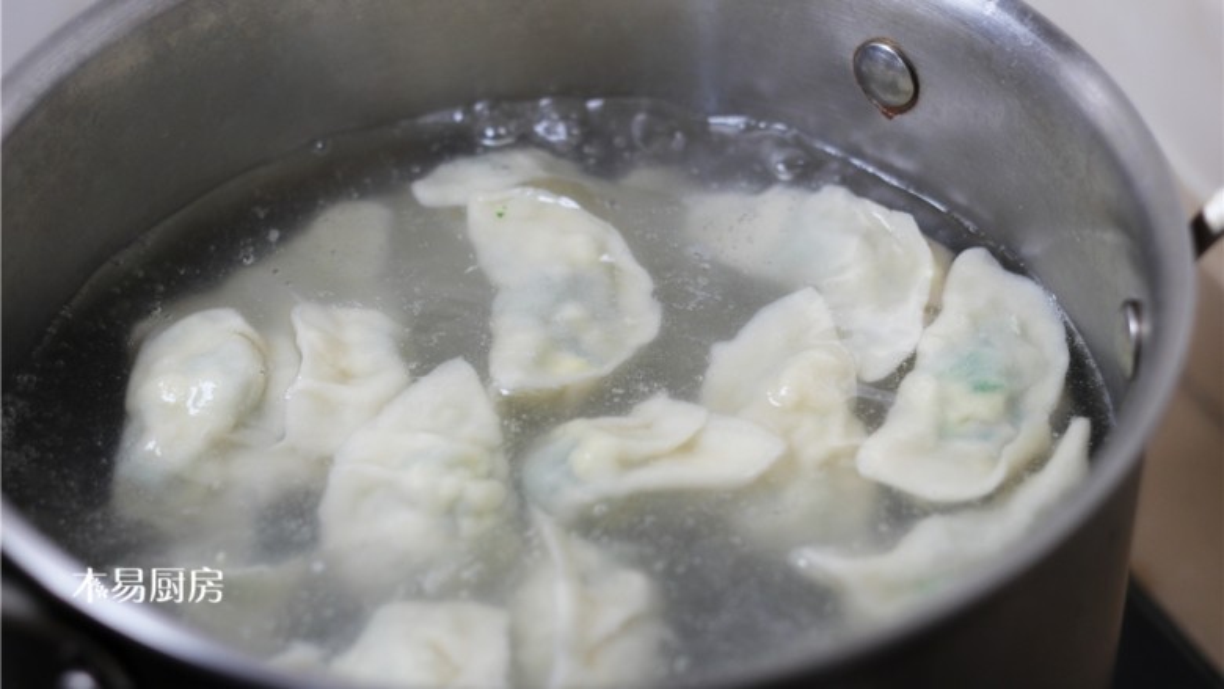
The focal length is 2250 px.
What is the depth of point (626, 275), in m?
0.619
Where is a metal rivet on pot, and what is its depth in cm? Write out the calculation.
Position in the image: (885, 76)
Edges: (867, 41), (906, 110)
Size in pixels = sqrt((906 - 867)**2 + (110 - 41)**2) = 79 px
True size ~ 2.3 cm
Distance from the camera = focal length * true size / size in pixels = 2250 * 2.3 / 79 = 65.5 cm
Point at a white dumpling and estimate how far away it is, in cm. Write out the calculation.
Position in the image: (948, 537)
Edges: (841, 594), (1086, 468)
Size in pixels = sqrt((1086 - 841)**2 + (594 - 468)**2) = 276 px
True size ~ 6.6 cm
Distance from the camera = focal length * true size / size in pixels = 2250 * 6.6 / 276 = 53.8 cm
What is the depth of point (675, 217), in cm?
64.3
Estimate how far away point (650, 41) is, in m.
0.676
